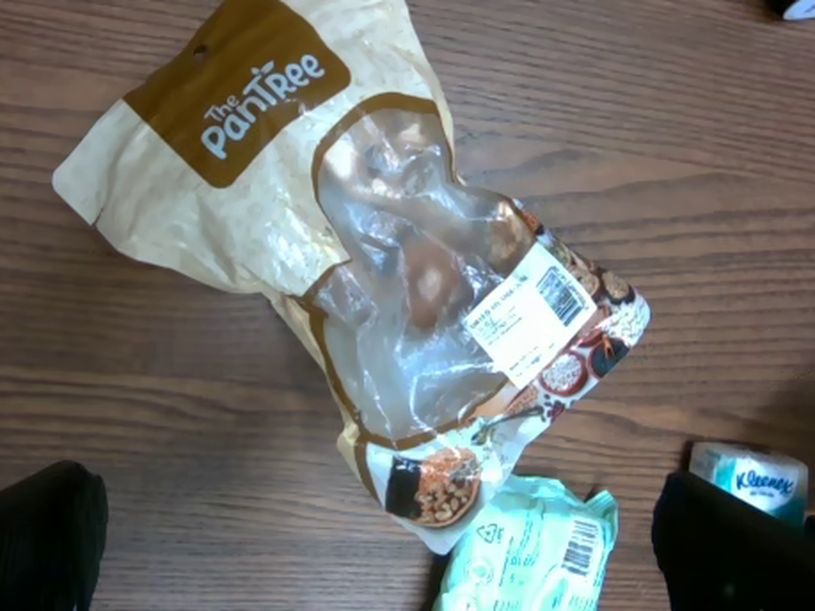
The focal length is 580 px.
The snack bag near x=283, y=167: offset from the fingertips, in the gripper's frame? 3.1 centimeters left, then 2.3 centimeters up, then 12.9 centimeters forward
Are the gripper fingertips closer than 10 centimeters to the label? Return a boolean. false
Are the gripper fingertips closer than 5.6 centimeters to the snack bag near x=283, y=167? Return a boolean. false
